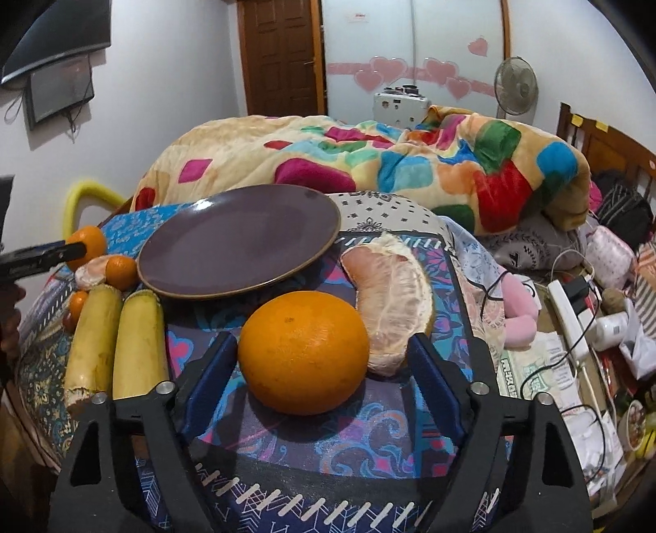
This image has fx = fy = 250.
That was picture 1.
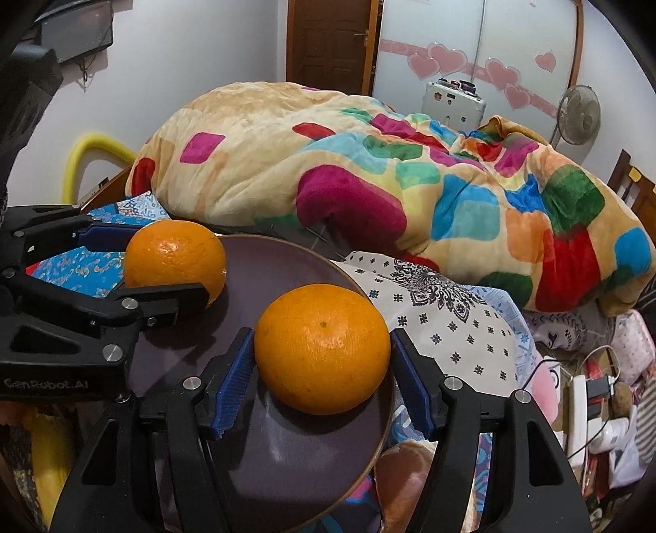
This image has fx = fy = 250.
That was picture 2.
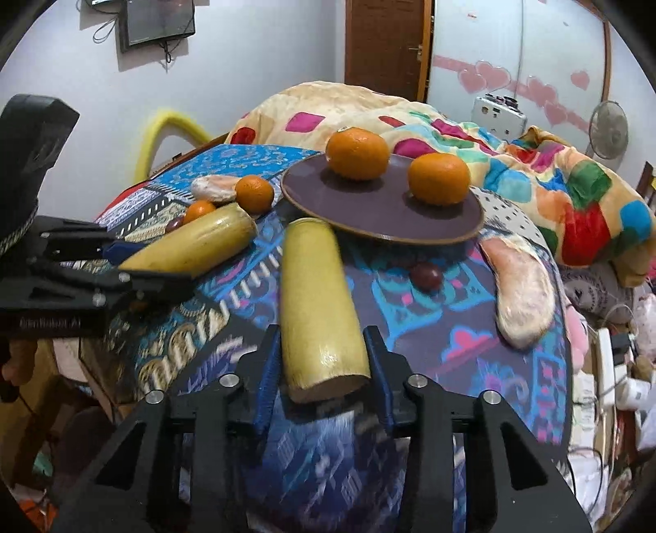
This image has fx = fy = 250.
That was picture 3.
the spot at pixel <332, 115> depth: 57.1 cm
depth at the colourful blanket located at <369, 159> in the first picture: 48.9 cm
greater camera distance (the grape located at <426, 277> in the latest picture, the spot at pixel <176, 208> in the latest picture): The spot at pixel <176, 208> in the latest picture
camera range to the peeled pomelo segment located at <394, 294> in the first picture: 14.9 cm
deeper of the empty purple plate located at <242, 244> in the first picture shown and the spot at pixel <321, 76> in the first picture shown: The spot at pixel <321, 76> in the first picture shown
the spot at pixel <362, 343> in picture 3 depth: 10.3 cm
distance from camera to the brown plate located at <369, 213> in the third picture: 21.1 cm
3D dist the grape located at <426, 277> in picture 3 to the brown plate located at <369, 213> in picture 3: 8.2 cm
